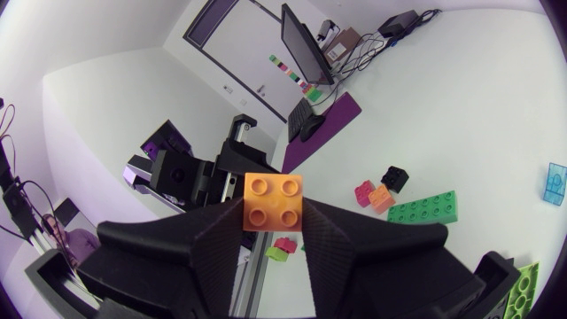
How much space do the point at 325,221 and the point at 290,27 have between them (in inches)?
34.80

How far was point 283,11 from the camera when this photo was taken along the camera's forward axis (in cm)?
67.3

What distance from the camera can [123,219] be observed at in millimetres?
1162

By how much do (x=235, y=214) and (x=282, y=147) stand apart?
86.4 centimetres

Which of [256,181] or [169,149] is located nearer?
[256,181]

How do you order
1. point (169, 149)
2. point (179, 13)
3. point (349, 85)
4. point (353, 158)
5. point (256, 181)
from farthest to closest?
point (179, 13) → point (349, 85) → point (353, 158) → point (169, 149) → point (256, 181)

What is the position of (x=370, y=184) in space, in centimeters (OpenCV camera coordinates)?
(15.0, 5.6, 29.0)

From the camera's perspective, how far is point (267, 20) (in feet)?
7.060

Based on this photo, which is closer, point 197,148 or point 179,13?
point 197,148

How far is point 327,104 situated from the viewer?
832mm

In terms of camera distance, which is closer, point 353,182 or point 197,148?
point 353,182

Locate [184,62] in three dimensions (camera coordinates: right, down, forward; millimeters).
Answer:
(-1312, -1251, 2504)

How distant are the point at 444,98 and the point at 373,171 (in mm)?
199

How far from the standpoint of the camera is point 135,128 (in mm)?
1316

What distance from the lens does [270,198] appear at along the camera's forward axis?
10.6cm

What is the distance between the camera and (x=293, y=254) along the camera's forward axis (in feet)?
1.133

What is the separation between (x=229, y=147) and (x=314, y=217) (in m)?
0.124

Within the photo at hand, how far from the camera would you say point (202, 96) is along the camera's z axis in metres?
2.347

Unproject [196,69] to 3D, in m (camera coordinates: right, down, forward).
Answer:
(-1.126, -1.129, 2.543)

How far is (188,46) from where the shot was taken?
2.398m

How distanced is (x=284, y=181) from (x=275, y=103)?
2623 mm

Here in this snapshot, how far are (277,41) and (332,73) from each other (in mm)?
1440

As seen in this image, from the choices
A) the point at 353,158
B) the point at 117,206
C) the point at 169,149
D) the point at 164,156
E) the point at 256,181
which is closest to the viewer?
the point at 256,181
